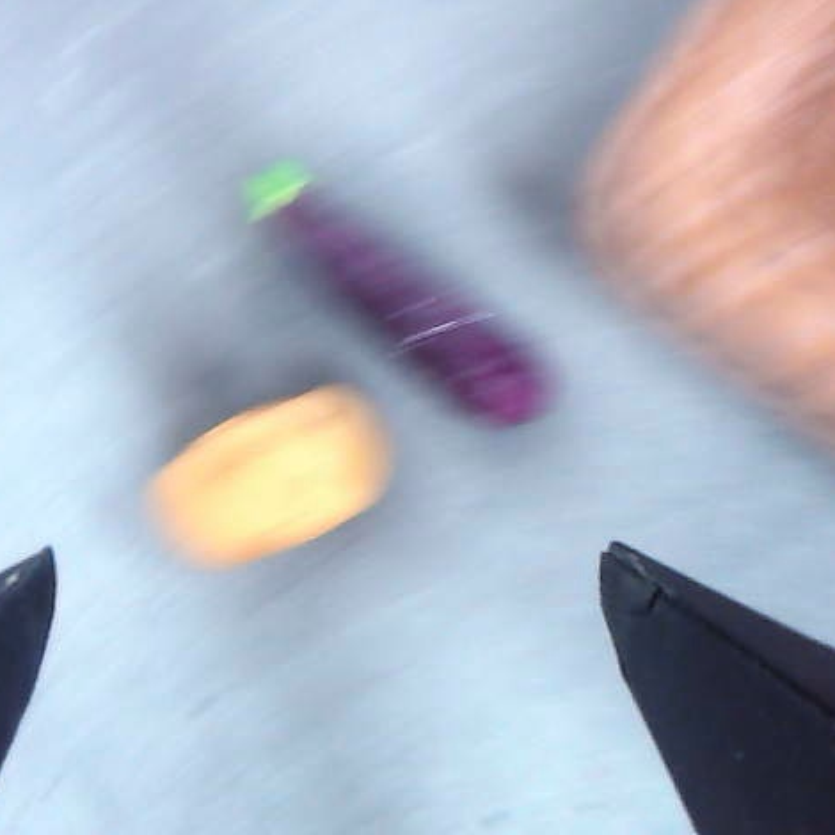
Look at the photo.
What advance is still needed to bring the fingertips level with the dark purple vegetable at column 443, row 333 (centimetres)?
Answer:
~19.8cm
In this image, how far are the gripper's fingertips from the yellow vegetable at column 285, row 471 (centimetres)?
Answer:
~17.2cm
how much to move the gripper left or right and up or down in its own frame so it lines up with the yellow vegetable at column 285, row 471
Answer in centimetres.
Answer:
1.8cm to the left, 5.7cm down
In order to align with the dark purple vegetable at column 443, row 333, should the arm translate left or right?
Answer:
right
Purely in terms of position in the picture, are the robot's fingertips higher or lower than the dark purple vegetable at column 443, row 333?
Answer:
lower
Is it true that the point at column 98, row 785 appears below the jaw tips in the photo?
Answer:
yes
